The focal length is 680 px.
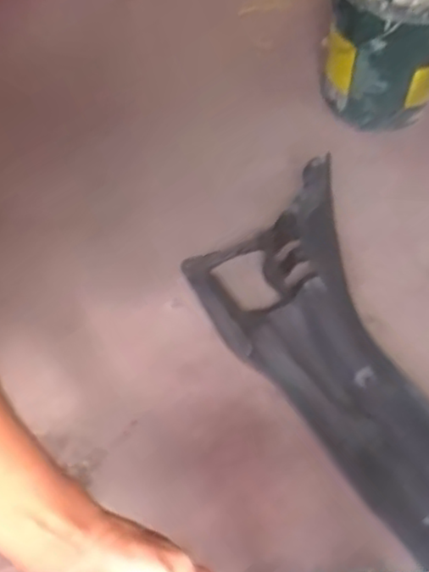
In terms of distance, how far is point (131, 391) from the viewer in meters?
1.050

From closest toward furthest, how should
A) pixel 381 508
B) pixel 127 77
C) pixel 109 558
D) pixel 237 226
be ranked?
1. pixel 109 558
2. pixel 381 508
3. pixel 237 226
4. pixel 127 77

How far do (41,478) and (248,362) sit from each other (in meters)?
0.652

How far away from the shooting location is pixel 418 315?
1.244m

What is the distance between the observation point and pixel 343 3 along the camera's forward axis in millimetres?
1327

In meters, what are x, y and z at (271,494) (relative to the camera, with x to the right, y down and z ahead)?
(0.080, 0.289, 0.937)

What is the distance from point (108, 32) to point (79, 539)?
1.864 meters

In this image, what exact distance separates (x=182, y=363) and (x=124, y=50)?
1.270 meters

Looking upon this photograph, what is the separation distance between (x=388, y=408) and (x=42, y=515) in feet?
1.905

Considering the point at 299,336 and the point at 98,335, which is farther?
the point at 98,335

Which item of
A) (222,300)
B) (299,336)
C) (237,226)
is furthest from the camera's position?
(237,226)

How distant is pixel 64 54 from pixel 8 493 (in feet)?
5.928

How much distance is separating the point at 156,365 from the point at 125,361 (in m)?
0.051

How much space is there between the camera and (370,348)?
3.217 feet

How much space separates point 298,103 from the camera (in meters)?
1.709

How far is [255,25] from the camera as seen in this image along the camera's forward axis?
1.975 m

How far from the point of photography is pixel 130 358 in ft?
3.612

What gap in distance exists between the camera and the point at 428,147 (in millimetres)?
1524

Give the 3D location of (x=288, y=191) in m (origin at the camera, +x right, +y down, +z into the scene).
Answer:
(0.170, -0.215, 1.541)

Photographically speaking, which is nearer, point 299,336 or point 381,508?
point 381,508

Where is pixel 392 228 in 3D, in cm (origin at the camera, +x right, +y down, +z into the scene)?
(37.8, -12.3, 142.0)

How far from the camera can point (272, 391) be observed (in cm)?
103.5

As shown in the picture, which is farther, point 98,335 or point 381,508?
point 98,335
